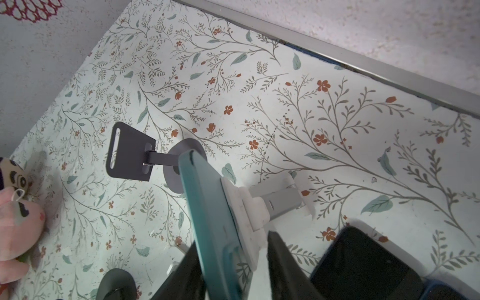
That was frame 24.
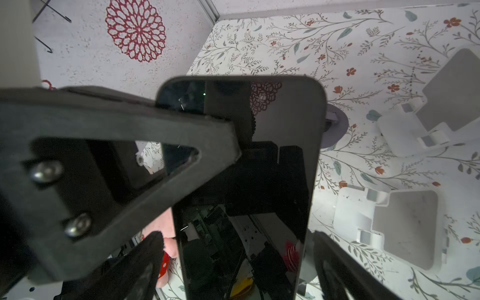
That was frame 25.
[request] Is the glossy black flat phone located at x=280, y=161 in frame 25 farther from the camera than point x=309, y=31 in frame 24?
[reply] nope
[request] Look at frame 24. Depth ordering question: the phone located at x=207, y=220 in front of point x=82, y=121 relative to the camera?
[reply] yep
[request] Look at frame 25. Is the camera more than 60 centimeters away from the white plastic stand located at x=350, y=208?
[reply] nope
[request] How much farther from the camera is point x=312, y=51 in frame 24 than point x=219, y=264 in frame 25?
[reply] 16.5 centimeters
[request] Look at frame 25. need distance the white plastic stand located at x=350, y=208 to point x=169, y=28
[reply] 70.8 centimeters
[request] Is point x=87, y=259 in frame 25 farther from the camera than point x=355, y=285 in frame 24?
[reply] nope
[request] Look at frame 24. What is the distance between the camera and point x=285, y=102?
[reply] 25.2 centimeters
